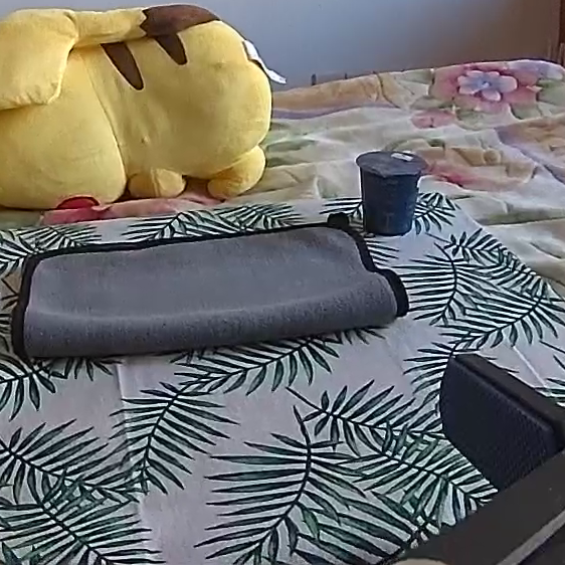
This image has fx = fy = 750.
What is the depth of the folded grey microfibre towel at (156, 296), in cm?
59.2
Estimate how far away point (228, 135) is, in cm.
83.8
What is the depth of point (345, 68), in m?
1.893
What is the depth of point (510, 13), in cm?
189.0
